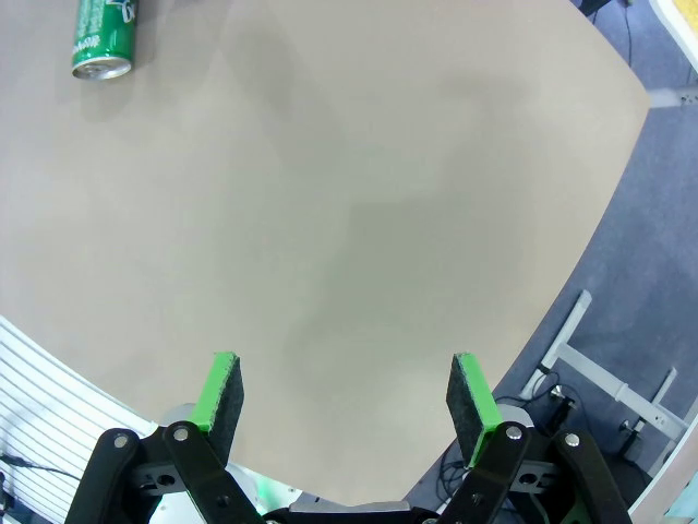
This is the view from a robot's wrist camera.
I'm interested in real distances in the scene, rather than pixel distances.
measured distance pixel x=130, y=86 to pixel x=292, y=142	15.0 centimeters
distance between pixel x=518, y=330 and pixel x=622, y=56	161.5 centimeters
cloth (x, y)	no cloth in view
